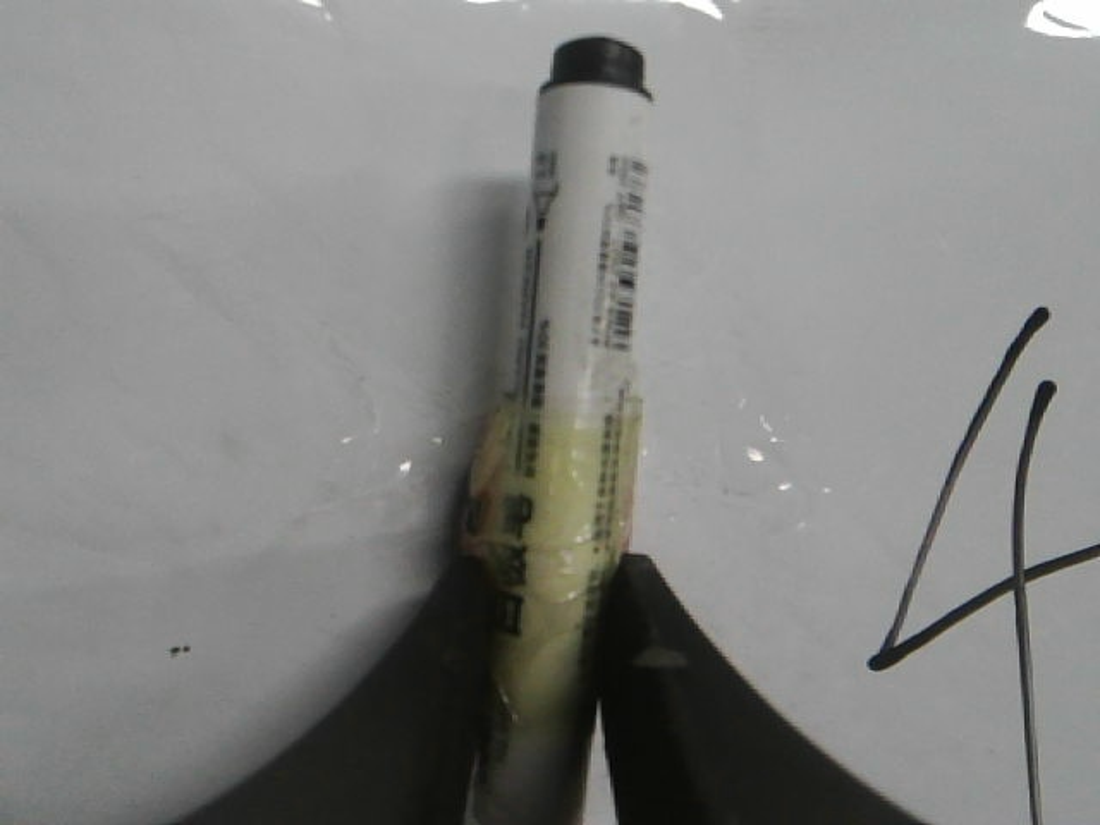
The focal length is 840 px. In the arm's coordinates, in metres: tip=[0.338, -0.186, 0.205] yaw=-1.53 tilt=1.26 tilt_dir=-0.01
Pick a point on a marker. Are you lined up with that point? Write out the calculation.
Marker: pixel (585, 258)
Where the gripper would land if it went straight down: (548, 619)
Offset right in the image ~ -0.006 m (as if seen from straight overhead; perspective puts the point's pixel right of the landing spot)
Offset up in the image ~ 0.016 m
Image right, in the arm's axes = (cos(yaw), sin(yaw)) = (cos(-1.53), sin(-1.53)) = (0.041, -0.999)
Image up, in the arm's axes = (-sin(yaw), cos(yaw)) = (0.999, 0.041)
Move = offset right * image right + offset up * image up = -0.006 * (0.041, -0.999) + 0.016 * (0.999, 0.041) = (0.016, 0.007) m
Goal = tip + move = (0.338, -0.186) + (0.016, 0.007) = (0.354, -0.179) m
Length of the move = sqrt(0.016**2 + 0.007**2) = 0.017 m
Lined up (within 0.02 m)? 0.017 < 0.02, so yes
